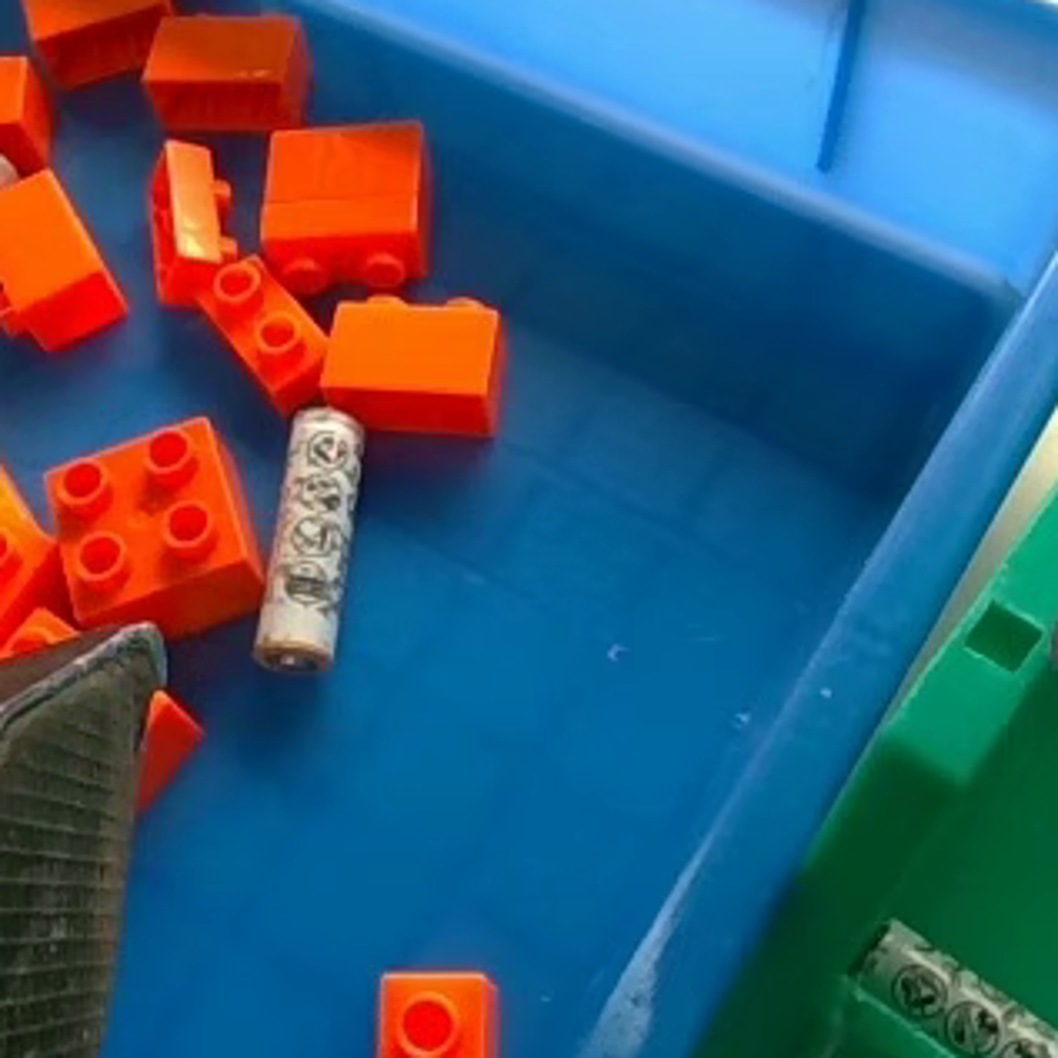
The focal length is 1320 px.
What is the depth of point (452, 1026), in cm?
17.8
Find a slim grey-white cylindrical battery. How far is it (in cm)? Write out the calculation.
Pixel: (315, 522)
Opposite edges: (291, 668), (331, 411)
Size in the image = √((331 − 291)² + (668 − 411)²) = 260 px
Real size ≈ 4.6 cm
Depth = focal length × real size ÷ size in the image = 1320 × 4.6 ÷ 260 = 23.4 cm
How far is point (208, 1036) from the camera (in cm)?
19.6
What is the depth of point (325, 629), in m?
0.217
